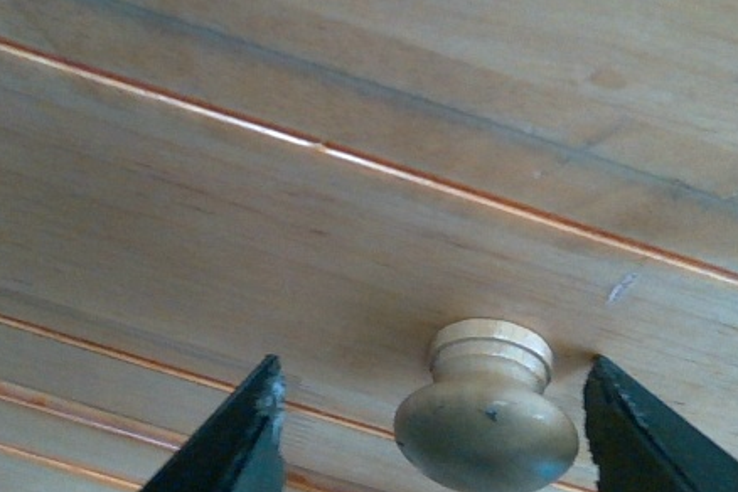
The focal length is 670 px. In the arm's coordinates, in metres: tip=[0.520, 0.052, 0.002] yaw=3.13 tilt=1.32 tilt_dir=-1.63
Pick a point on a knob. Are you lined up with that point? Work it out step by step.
Knob: at (487, 423)
Where the gripper would land if lowered vertically: (422, 371)
Offset right in the picture ≈ 0.005 m
Offset up in the picture ≈ -0.014 m
Picture right, in the arm's axes = (cos(yaw), sin(yaw)) = (cos(3.13), sin(3.13)) = (-1.000, 0.012)
Picture up, in the arm's axes = (-sin(yaw), cos(yaw)) = (-0.012, -1.000)
Move = offset right × picture right + offset up × picture up = 0.005 × (-1.000, 0.012) + (-0.014) × (-0.012, -1.000) = (-0.005, 0.014) m
Target = tip + move = (0.520, 0.052) + (-0.005, 0.014) = (0.515, 0.066) m
Distance to move = √((-0.005)² + 0.014²) = 0.015 m
Lined up (within 0.02 m)? 0.015 < 0.02, so yes
